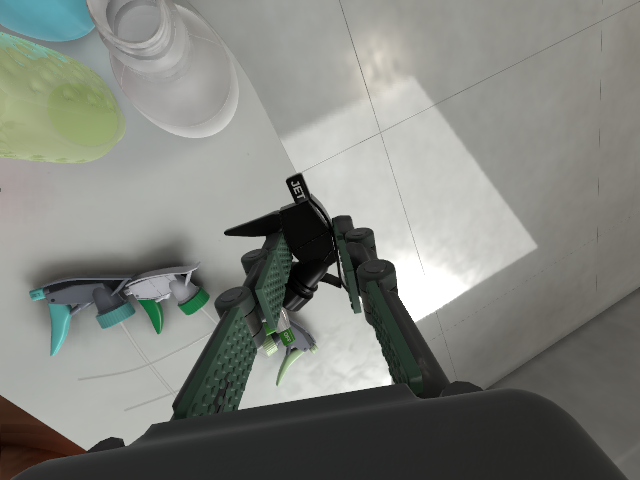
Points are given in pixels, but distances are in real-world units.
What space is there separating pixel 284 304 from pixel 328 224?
0.063m

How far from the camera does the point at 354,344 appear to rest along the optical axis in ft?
1.376

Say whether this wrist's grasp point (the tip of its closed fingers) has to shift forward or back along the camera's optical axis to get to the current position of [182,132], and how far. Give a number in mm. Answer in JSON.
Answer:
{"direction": "forward", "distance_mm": 40}

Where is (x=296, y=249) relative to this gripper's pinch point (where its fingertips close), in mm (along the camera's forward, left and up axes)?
(10, 10, 1)

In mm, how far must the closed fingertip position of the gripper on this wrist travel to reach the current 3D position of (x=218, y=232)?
178

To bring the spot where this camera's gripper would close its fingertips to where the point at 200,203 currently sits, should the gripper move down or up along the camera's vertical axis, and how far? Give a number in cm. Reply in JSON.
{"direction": "up", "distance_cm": 4.7}

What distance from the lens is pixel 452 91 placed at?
76.2 centimetres

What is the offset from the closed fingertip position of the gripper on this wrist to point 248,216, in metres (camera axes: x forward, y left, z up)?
(0.143, 0.077, 0.035)

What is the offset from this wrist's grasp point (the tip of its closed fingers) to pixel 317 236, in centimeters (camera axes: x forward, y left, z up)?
(0.6, -0.4, 1.0)

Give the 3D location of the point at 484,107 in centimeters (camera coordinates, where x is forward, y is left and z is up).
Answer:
(80.6, -49.1, 39.6)

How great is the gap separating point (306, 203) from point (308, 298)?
67mm

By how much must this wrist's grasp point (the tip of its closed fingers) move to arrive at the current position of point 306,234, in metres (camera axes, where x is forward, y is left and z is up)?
(0.006, 0.003, 0.011)

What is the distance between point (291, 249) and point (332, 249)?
1.08 inches

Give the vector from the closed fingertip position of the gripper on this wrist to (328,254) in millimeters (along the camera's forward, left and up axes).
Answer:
(11, -11, -2)

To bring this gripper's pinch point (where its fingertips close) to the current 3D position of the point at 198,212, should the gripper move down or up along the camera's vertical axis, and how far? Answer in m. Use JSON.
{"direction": "up", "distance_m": 0.037}

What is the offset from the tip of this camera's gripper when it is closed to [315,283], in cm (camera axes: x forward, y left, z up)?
(1.8, -0.2, -2.3)

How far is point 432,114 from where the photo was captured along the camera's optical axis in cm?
76.6

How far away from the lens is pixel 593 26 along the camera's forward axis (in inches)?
32.51

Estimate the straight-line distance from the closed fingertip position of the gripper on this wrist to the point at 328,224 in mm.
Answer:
20

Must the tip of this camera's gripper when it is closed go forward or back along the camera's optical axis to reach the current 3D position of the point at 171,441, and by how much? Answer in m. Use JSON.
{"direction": "back", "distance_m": 0.124}
